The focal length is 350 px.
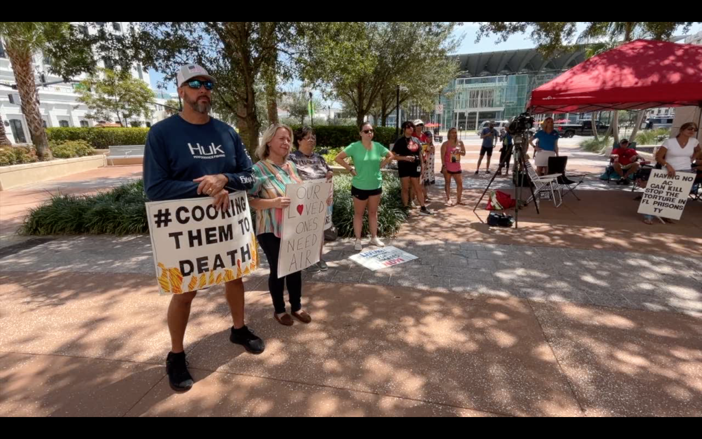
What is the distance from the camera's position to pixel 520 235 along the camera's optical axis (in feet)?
18.2

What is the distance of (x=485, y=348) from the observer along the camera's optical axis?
9.18 feet

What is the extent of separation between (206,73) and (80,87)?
37078 mm

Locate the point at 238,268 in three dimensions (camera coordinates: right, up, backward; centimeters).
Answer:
(-82, -36, -257)

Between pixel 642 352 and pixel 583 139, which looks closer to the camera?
pixel 642 352

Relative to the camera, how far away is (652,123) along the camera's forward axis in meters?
34.1

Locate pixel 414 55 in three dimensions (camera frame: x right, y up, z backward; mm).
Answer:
(3140, 8143, -17328)

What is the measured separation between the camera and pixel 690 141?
5.81 m

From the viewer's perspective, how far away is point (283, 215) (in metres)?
2.83

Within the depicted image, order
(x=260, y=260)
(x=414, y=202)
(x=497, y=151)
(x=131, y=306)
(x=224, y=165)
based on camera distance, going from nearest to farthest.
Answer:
(x=224, y=165), (x=131, y=306), (x=260, y=260), (x=414, y=202), (x=497, y=151)

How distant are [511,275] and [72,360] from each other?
435 cm

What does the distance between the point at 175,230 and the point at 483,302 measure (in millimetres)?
2850

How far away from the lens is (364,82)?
62.1 ft

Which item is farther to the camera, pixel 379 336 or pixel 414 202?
pixel 414 202

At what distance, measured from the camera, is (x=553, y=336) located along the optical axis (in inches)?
115

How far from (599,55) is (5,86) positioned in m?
42.8

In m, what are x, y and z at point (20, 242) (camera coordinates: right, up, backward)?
(-5.84, -0.40, -6.18)

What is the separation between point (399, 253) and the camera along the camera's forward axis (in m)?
4.89

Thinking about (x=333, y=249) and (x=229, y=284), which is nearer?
(x=229, y=284)

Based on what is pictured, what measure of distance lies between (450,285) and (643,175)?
7398mm

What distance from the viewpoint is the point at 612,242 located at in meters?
5.11

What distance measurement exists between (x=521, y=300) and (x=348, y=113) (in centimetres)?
3764

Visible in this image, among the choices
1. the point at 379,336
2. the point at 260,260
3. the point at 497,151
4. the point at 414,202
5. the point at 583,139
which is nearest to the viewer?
the point at 379,336
